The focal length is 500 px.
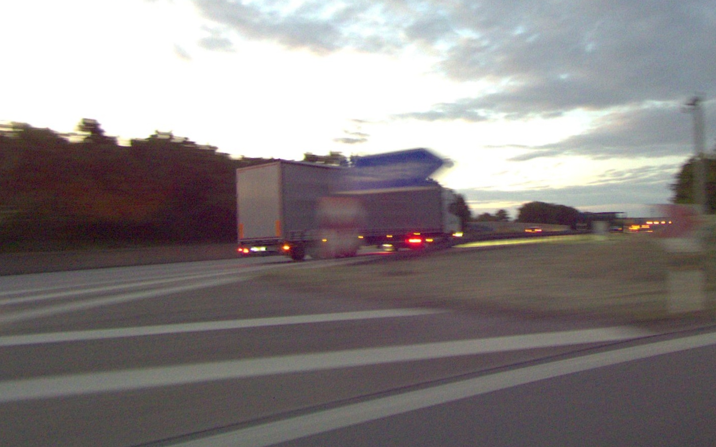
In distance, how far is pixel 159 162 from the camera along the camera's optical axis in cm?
5918

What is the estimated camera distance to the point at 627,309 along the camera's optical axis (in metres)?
7.44

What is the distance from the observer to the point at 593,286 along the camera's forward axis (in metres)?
10.0

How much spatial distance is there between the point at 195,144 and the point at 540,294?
70264 millimetres

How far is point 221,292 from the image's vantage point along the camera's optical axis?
31.7 ft

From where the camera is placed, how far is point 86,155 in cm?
5833

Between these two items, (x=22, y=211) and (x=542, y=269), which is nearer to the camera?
(x=542, y=269)

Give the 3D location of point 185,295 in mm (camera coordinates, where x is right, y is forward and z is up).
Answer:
(-3044, 9258, -1243)

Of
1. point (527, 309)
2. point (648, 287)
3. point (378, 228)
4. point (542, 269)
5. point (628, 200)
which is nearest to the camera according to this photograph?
point (527, 309)

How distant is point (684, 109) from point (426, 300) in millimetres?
35144

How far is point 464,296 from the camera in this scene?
27.3 feet

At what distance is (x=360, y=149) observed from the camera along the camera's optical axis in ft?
40.8

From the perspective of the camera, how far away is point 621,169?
7601mm

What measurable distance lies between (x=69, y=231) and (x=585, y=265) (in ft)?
169

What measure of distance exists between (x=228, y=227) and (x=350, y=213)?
9640 mm

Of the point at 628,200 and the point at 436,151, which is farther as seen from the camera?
the point at 436,151

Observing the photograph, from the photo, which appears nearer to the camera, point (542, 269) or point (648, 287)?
point (648, 287)

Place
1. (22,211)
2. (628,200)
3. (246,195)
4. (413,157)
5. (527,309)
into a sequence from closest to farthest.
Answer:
(527,309) < (628,200) < (413,157) < (246,195) < (22,211)

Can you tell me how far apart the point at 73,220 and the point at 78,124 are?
1337cm

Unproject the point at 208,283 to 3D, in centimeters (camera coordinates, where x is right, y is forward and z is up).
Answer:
(-320, 1119, -125)

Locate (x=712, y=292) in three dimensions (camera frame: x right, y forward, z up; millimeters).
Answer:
(7084, 9346, -1328)

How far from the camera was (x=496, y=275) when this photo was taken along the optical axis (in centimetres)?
1150

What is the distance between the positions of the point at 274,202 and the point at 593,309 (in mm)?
13596
